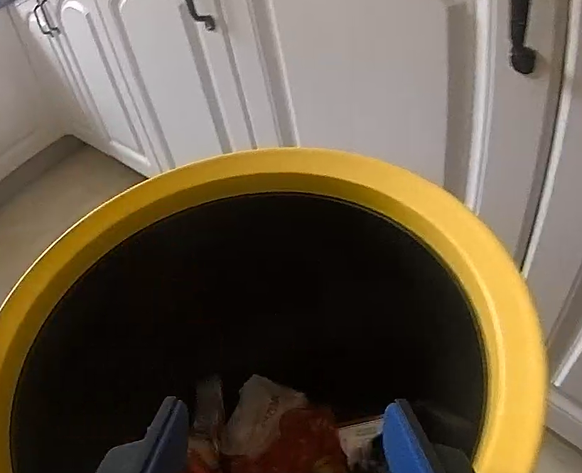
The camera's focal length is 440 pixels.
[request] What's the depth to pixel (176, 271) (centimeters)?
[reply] about 28.8 cm
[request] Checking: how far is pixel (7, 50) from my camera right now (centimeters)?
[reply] about 120.7 cm
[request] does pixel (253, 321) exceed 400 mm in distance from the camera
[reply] no
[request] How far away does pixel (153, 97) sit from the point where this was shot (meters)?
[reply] about 0.783 m
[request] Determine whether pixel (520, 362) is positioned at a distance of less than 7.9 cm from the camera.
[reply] no
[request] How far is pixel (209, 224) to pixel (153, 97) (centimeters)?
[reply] about 60.6 cm
